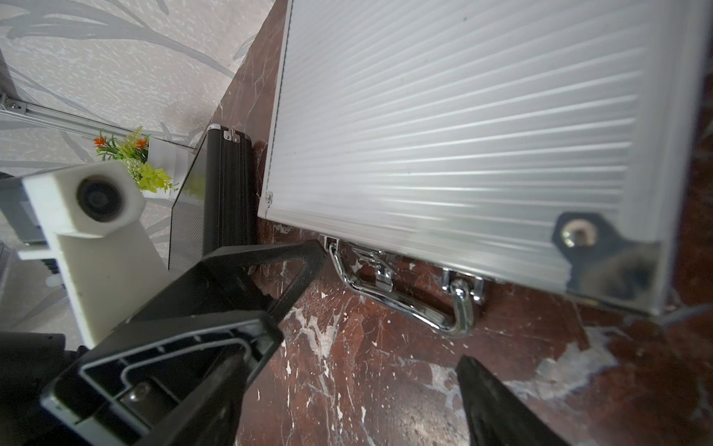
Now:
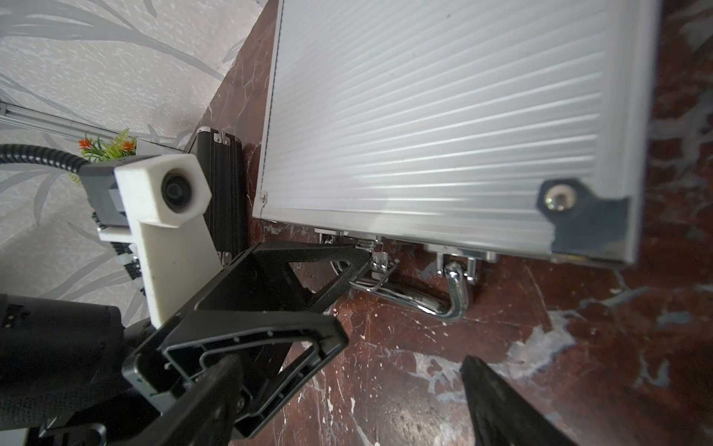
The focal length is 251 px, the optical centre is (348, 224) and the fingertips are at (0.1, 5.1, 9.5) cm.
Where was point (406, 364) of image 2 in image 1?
[421, 375]
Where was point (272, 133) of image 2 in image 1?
[279, 132]
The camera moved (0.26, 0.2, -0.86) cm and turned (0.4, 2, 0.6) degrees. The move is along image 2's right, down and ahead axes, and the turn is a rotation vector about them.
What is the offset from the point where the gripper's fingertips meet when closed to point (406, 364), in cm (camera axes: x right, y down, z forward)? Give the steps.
Match in image 1: (421, 375)
Lens distortion: small
Corrected for the turn = (421, 375) rotated by (-0.4, -2, -0.6) degrees = (413, 375)
Disparity in y = 375 − 364 = 11 px
Pixels from centre = 375 − 224 = 151 px
Depth = (focal length × move down − pixels from centre × move ahead) / disparity = (251 × 0.2 − 151 × (-0.86)) / 11 = (50.2 − (-129.86)) / 11 = 180.06 / 11 = 16.4 cm
Right of the camera ≈ 3.8 cm
Down from the camera ≈ 8.5 cm
Offset = (right, down, depth) − fingertips = (3.8, 8.5, 16.4) − (0.1, 5.1, 9.5) = (3.7, 3.4, 6.9) cm
Is that point where the fingertips would close? no
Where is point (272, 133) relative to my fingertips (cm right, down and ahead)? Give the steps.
Match in image 1: (279, 132)
Lens distortion: small
Corrected for the turn = (279, 132) rotated by (-0.4, -2, -0.6) degrees = (269, 134)
Disparity in x = 269 − 272 = -3 px, too small to triangulate
Depth by eye ≈ 21.7 cm
Right of the camera ≈ -6.6 cm
Down from the camera ≈ -7.3 cm
Offset = (right, down, depth) − fingertips = (-6.6, -7.3, 21.7) − (0.1, 5.1, 9.5) = (-6.7, -12.4, 12.2) cm
Is that point where the fingertips would close? no
